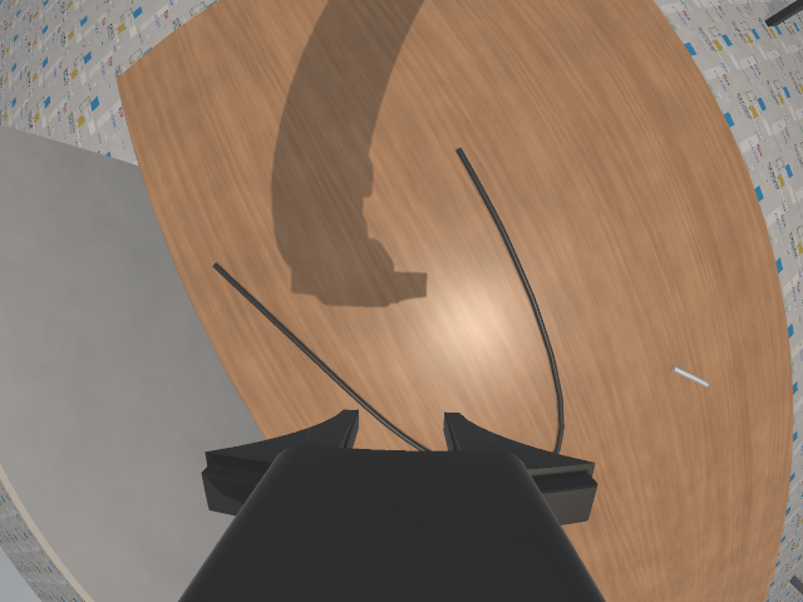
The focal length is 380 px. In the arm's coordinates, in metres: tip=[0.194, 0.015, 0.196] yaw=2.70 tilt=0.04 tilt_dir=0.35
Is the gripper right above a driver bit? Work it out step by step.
Driver bit: at (689, 376)
Spot straight below the gripper: (409, 334)
Error right in the image ≈ 0.273 m
Error up in the image ≈ -0.038 m
Image right, in the arm's axes = (cos(yaw), sin(yaw)) = (cos(2.70), sin(2.70)) = (-0.904, 0.427)
Image up, in the arm's axes = (-sin(yaw), cos(yaw)) = (-0.427, -0.904)
Move = error right · image right + error up · image up = 0.273 · (-0.904, 0.427) + (-0.038) · (-0.427, -0.904) = (-0.231, 0.151) m
Target = tip + move = (0.194, 0.015) + (-0.231, 0.151) = (-0.037, 0.166) m
Length of the move = √((-0.231)² + 0.151²) = 0.276 m
Lined up (within 0.02 m)? 0.276 ≥ 0.02, so no
